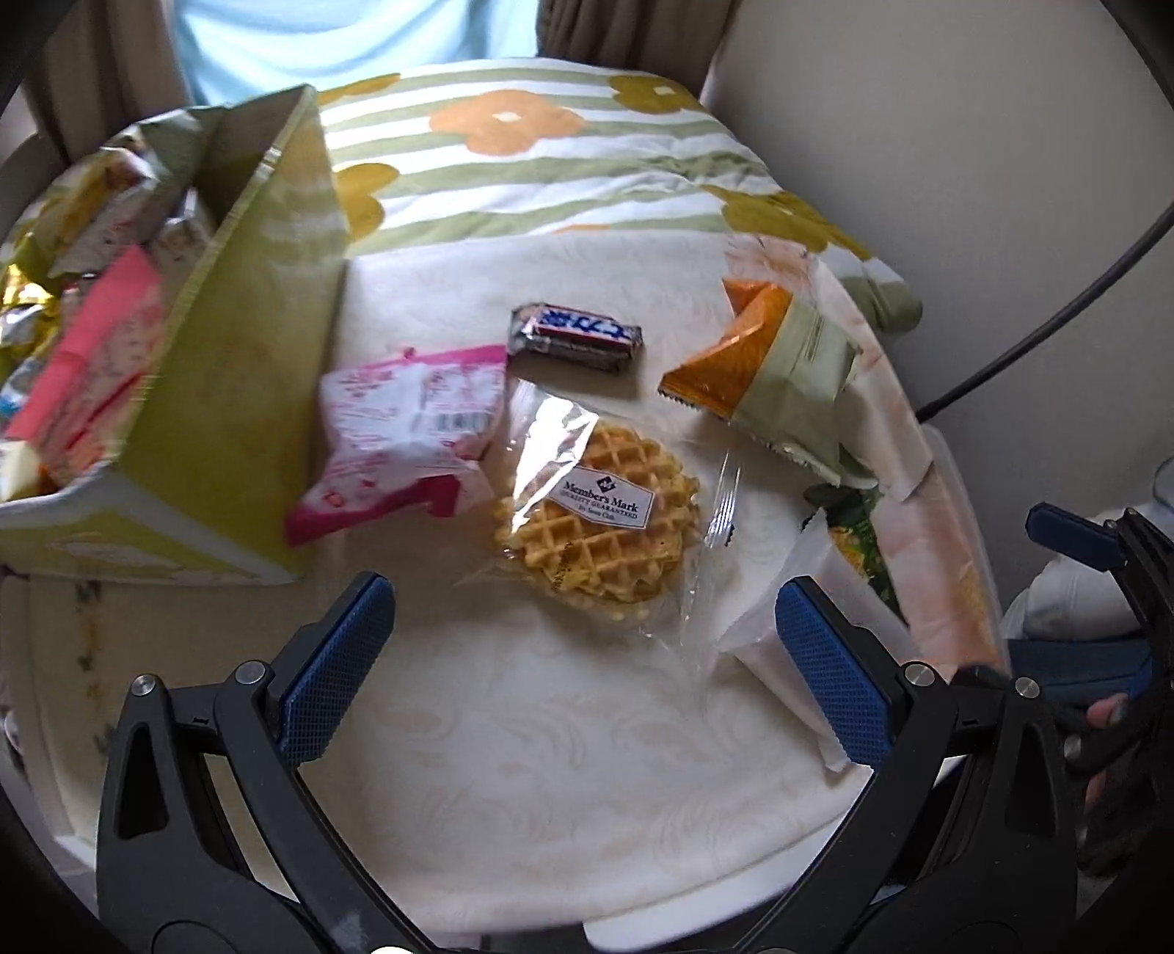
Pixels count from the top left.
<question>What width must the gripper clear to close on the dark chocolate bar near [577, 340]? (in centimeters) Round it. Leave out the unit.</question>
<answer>3</answer>
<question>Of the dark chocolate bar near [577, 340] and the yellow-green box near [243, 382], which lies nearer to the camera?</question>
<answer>yellow-green box</answer>
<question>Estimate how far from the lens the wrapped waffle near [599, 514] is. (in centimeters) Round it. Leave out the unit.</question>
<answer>19</answer>
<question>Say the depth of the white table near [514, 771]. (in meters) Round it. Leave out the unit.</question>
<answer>0.17</answer>
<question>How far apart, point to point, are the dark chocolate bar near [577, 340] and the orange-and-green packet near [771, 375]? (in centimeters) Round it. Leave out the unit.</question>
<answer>11</answer>
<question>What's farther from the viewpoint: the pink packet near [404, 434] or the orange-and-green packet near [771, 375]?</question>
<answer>orange-and-green packet</answer>
